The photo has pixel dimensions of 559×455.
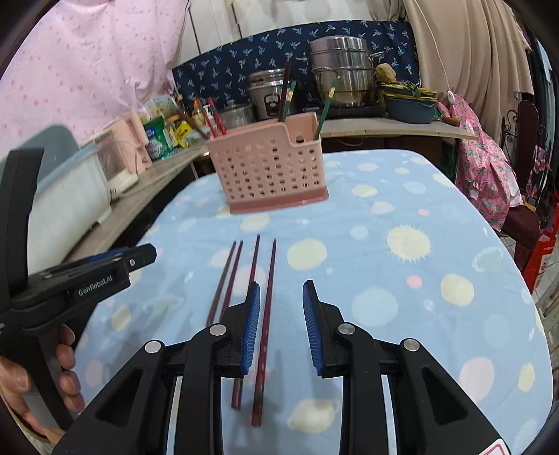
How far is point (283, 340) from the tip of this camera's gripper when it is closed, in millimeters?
95

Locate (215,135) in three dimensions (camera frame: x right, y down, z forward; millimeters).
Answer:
(-115, -173, 339)

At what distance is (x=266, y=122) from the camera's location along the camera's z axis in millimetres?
349

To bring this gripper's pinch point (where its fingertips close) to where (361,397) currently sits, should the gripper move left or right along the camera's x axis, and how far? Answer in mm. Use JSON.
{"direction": "right", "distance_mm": 21}

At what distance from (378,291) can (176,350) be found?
0.205 metres

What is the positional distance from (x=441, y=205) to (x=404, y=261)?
156mm

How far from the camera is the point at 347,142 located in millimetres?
688

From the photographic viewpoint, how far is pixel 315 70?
2.275 ft

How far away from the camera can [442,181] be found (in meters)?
0.342

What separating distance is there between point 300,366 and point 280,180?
278 mm

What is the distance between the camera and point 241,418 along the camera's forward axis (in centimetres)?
13.8

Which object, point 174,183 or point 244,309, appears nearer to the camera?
point 244,309

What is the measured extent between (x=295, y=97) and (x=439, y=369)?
1068 millimetres

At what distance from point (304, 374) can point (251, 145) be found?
31.0cm

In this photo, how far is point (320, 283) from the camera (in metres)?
0.241

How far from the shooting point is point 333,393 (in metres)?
0.144

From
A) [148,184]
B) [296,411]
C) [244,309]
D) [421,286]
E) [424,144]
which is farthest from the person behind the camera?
[424,144]

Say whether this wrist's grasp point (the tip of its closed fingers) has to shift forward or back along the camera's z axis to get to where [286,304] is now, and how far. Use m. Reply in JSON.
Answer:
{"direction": "forward", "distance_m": 0.100}

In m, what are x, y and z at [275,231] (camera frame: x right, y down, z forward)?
(-0.008, -0.006, 0.332)

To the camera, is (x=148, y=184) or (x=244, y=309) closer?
(x=244, y=309)

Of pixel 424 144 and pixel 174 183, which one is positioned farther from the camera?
pixel 424 144

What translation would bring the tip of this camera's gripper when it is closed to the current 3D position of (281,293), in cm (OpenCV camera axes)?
(-0.1, 3.0, 11.3)

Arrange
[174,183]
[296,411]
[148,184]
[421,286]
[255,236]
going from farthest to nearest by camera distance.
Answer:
[174,183]
[148,184]
[255,236]
[421,286]
[296,411]

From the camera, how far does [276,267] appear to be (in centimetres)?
27.5

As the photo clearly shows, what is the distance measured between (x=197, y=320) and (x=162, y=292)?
0.091 meters

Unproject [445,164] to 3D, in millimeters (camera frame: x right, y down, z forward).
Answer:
(732, -313, 719)

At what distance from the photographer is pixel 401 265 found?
22.8cm
